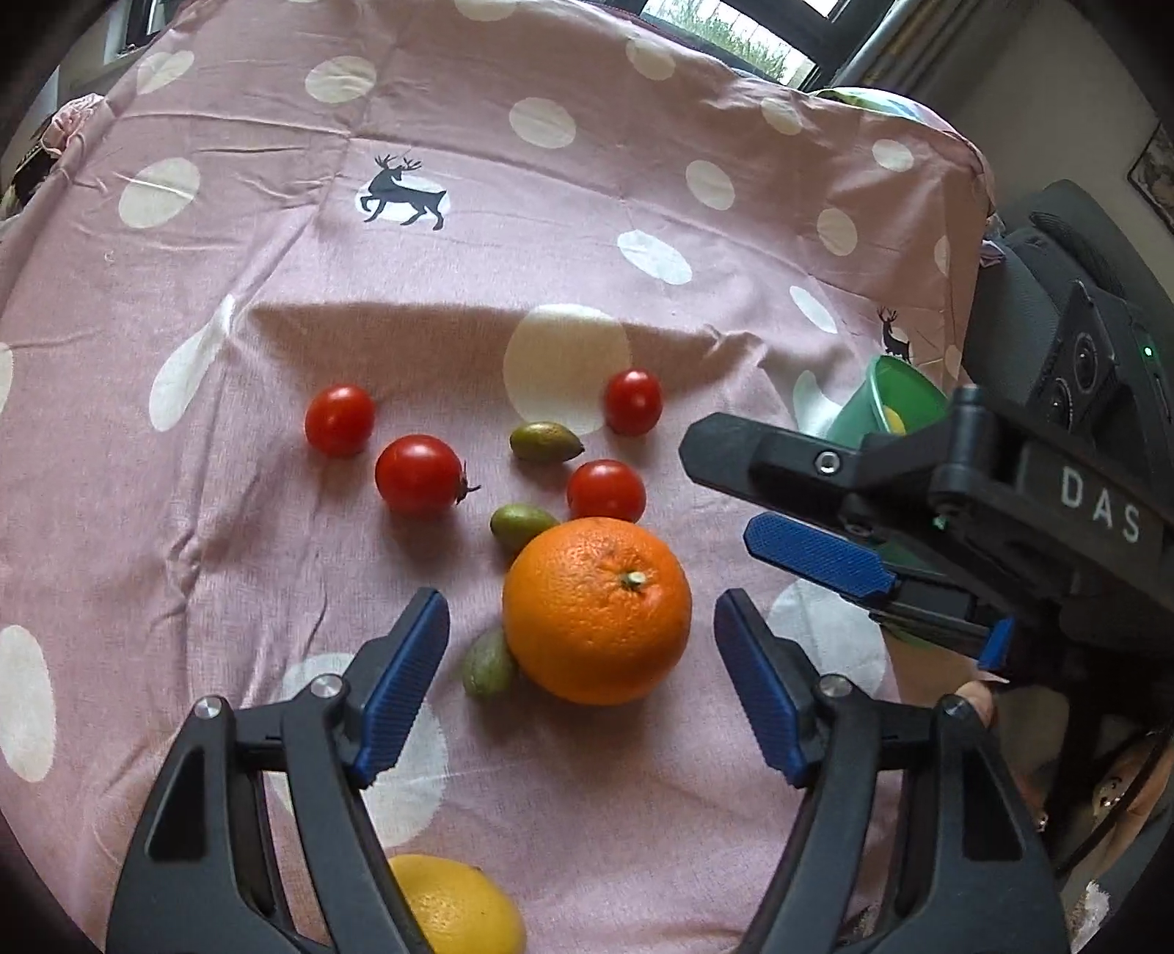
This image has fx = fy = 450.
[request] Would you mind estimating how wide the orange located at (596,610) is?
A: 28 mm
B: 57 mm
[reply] B
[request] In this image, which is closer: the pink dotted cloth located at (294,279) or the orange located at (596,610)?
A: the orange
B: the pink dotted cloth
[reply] A
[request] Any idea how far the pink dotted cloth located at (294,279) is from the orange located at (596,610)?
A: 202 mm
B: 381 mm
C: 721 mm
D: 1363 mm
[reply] A
